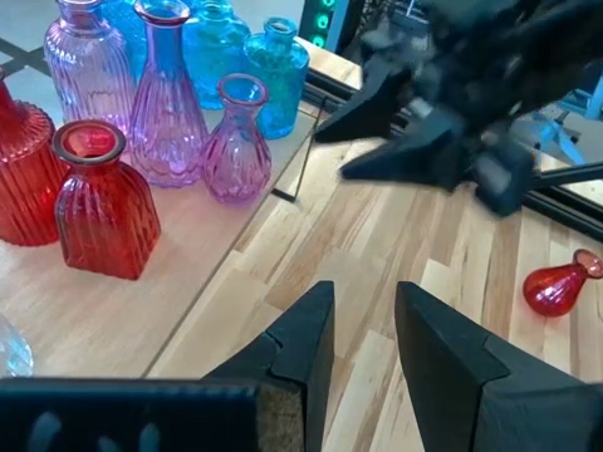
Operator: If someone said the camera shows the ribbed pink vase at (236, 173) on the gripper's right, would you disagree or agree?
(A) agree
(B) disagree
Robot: B
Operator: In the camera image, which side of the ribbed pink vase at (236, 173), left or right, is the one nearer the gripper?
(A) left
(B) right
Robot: B
